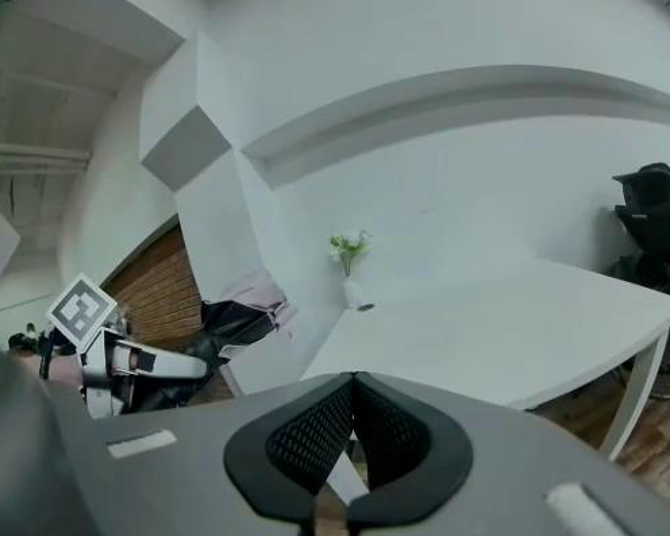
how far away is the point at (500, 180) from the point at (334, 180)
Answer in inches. 25.4 in
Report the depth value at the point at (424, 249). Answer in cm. 71.6 cm
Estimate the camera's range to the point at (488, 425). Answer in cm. 4.6 cm
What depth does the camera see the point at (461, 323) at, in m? 0.401 m
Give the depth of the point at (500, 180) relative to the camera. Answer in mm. 592 mm
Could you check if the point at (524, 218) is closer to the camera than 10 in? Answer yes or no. No
